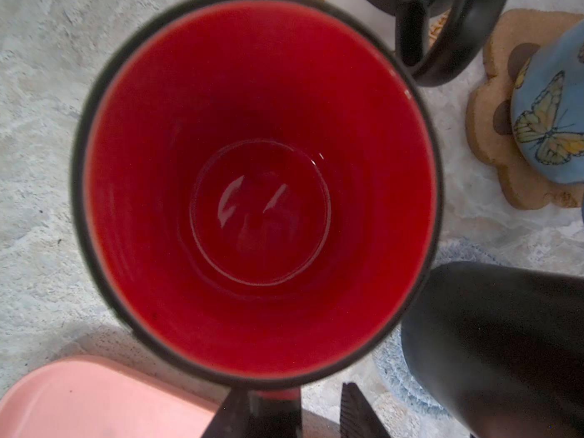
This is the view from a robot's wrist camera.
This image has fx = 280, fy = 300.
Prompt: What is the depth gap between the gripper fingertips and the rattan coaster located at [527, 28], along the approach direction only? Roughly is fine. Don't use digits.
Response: fifteen centimetres

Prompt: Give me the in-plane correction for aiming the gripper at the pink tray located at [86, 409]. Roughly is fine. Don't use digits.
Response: left eleven centimetres, down six centimetres

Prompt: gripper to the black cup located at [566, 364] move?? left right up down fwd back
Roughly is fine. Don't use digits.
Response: right eight centimetres, up two centimetres, back zero centimetres

